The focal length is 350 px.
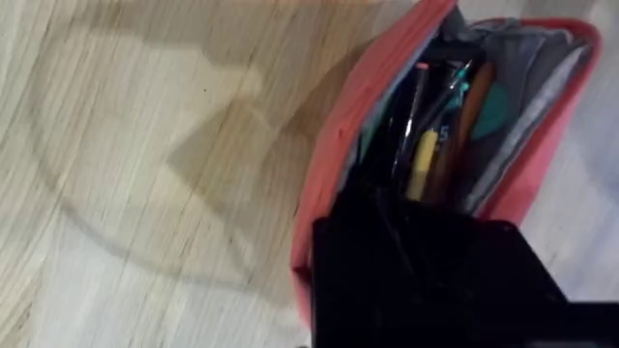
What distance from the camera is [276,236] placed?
0.240 meters

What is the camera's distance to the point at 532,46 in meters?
0.175

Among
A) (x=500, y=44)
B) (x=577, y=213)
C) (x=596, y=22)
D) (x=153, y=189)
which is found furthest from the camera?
(x=577, y=213)

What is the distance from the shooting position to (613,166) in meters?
0.272

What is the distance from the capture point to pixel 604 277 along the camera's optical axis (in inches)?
11.62

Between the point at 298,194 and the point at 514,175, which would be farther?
the point at 298,194

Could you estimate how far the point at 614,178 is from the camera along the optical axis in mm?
274

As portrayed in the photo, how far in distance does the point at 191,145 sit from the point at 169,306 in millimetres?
113

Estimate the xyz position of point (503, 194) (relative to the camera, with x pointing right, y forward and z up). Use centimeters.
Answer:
(9.6, 17.1, -0.8)

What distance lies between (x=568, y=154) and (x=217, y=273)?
0.270 m

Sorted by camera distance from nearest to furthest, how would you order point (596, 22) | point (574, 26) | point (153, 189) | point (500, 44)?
point (574, 26) < point (500, 44) < point (153, 189) < point (596, 22)

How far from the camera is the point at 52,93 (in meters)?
0.201

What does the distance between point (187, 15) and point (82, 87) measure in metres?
0.073

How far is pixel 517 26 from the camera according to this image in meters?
0.184

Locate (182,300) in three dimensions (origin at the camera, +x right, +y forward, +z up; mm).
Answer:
(-85, 241, -84)

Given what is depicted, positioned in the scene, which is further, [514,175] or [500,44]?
[500,44]

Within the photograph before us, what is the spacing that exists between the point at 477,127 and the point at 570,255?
16.7cm

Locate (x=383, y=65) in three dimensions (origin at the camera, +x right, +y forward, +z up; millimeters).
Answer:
(37, 169, 54)

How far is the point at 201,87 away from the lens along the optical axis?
8.36 inches

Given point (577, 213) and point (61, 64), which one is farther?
point (577, 213)

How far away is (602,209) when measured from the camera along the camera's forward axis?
0.915ft

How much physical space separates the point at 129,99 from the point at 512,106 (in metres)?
0.211

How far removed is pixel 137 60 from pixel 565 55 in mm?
220
